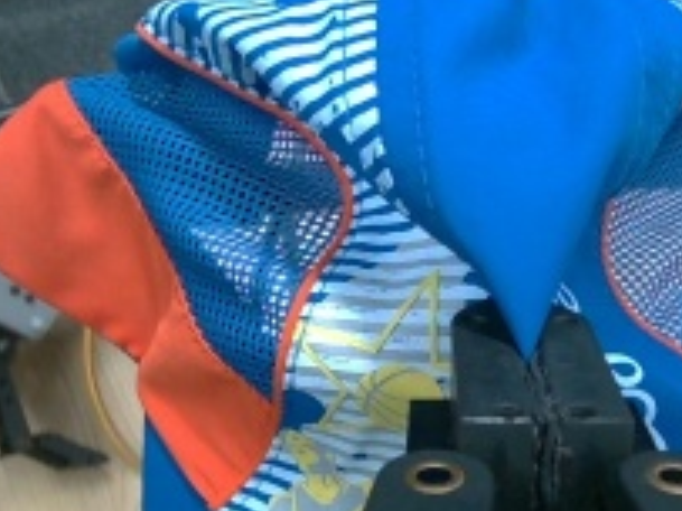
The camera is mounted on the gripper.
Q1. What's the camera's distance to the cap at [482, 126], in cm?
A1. 10.7 centimetres.

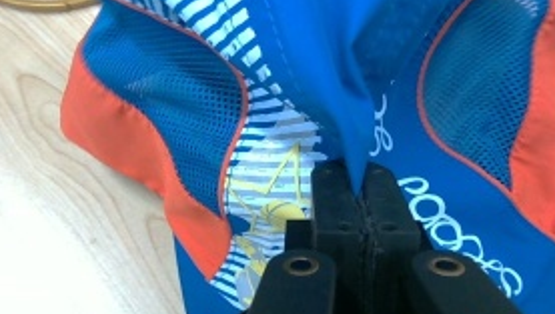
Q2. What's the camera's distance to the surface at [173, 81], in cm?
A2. 13.3 centimetres.

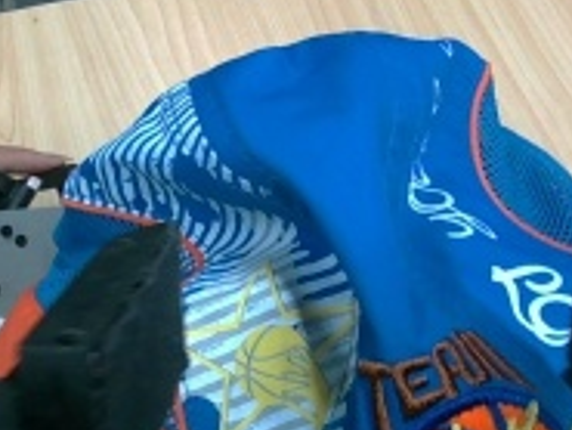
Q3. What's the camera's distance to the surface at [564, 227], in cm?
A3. 16.3 centimetres.

